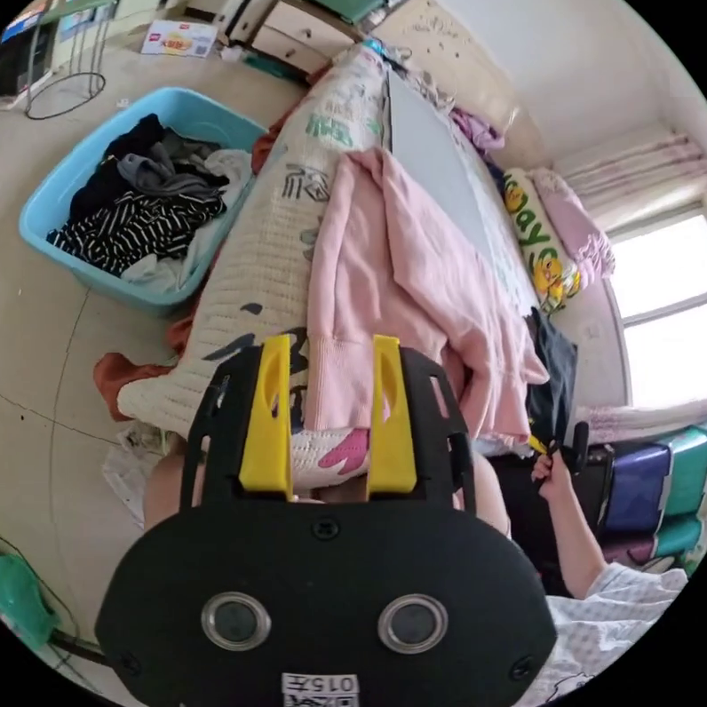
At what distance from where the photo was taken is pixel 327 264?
240mm

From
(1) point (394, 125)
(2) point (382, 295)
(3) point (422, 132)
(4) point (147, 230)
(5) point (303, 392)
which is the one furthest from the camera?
(3) point (422, 132)

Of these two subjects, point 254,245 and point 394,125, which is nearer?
point 254,245

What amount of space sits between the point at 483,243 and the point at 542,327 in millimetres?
351

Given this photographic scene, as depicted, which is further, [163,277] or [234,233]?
[163,277]

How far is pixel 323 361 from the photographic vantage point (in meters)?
0.213

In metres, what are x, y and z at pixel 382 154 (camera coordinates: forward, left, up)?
(0.320, -0.054, 0.315)

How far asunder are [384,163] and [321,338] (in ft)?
1.013

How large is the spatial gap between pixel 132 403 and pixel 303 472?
7.48 inches

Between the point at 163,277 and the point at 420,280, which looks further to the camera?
the point at 163,277

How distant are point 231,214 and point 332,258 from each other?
0.363 m

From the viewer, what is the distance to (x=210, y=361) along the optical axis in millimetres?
194

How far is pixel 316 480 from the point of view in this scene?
0.263 metres

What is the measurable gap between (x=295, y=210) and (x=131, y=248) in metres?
0.418

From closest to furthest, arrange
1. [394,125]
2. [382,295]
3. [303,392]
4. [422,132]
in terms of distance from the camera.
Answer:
1. [303,392]
2. [382,295]
3. [394,125]
4. [422,132]

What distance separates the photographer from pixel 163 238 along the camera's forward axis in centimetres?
38.9

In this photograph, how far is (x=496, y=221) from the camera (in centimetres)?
101.2

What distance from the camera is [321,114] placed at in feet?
1.168

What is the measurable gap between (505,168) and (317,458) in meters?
2.784

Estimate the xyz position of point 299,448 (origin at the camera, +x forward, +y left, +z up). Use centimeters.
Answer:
(21.9, 4.8, -8.8)

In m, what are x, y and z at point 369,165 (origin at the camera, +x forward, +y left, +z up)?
(0.321, -0.031, 0.291)

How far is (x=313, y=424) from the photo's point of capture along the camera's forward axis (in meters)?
0.206

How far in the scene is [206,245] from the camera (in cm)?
44.4
